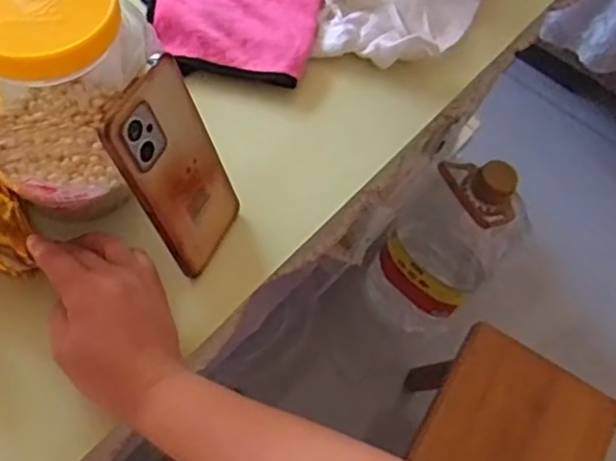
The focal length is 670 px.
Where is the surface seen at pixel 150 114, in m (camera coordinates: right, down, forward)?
(-0.100, -0.073, 0.402)

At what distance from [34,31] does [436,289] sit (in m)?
0.65

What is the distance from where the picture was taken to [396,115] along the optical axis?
60.4 cm

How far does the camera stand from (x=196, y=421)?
40.4 cm

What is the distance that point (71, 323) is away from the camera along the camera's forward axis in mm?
417

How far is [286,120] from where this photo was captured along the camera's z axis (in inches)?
23.11

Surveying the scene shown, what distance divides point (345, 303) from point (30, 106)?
66.9 centimetres

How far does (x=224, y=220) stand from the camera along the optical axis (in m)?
0.52

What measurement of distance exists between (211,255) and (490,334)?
0.39 meters

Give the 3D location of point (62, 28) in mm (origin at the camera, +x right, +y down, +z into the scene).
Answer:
(-144, -118, 367)

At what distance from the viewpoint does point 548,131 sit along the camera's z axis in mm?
1270

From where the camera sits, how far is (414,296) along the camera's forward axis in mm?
940

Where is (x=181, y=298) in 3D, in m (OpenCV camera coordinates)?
(-0.097, 0.050, 0.494)

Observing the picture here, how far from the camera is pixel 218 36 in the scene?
59.8cm

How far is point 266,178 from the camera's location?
22.17 inches
